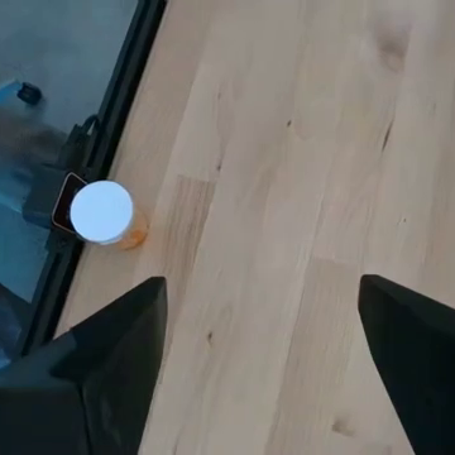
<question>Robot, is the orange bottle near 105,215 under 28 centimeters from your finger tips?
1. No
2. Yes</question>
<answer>2.</answer>
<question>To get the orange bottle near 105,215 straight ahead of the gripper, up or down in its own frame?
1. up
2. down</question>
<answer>2.</answer>
